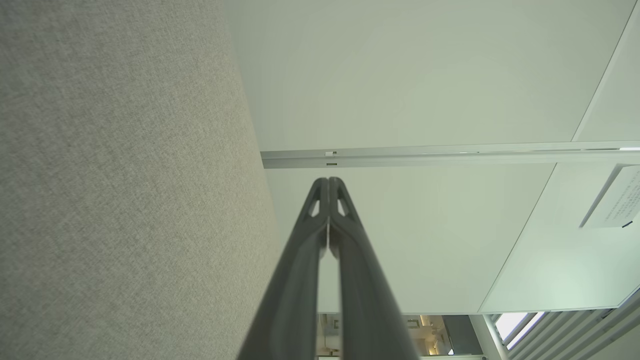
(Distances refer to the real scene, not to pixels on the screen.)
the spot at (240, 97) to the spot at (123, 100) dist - 8.8 in
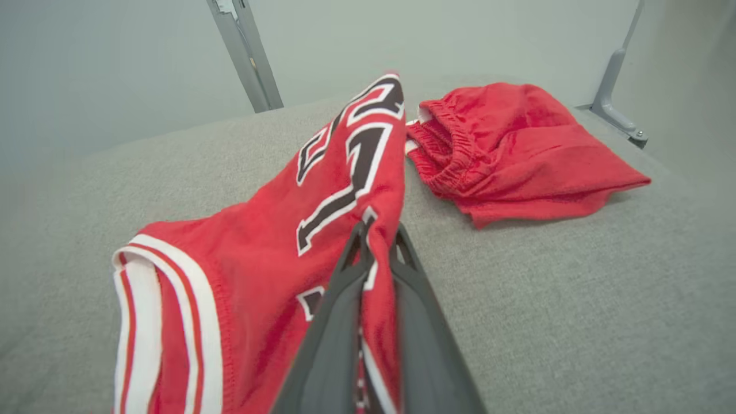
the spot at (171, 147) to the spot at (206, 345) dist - 13.0 in
